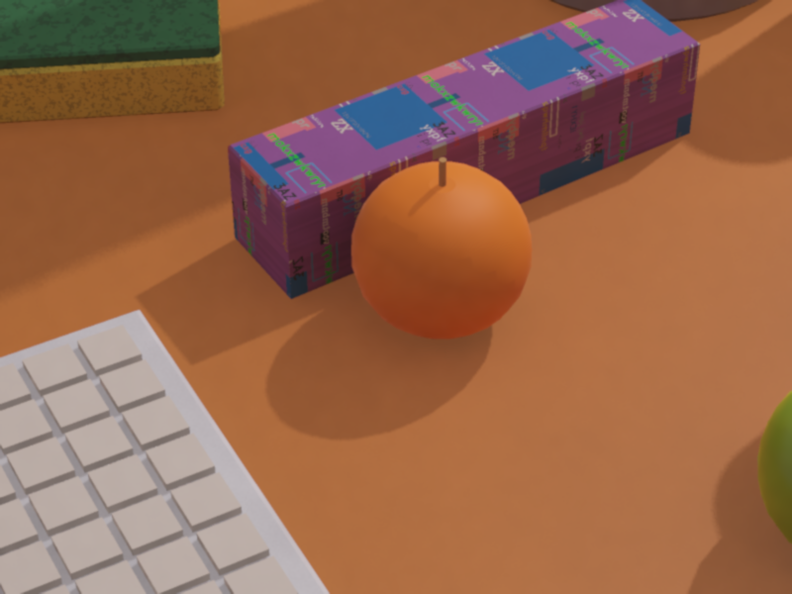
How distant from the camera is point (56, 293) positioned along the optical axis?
67.1 cm

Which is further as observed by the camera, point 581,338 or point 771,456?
point 581,338

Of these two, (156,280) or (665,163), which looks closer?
(156,280)

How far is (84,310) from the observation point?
2.179ft

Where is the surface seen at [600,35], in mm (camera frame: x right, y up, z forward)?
(76, 97, 714)

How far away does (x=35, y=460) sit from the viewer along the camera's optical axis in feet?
1.93

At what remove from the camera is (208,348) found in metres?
0.65

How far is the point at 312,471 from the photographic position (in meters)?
0.61

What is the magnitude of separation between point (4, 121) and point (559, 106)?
0.22m

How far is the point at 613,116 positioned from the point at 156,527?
0.25 meters

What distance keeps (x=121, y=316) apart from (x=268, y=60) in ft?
0.57

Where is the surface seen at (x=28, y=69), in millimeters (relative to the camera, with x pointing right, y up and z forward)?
(-140, 86, 730)

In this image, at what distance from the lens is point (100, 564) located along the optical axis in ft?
1.83

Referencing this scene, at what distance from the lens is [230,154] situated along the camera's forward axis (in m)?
0.67

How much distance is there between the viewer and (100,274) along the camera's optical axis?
678 mm

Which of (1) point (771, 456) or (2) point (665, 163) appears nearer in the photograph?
(1) point (771, 456)

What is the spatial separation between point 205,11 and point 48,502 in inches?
9.71

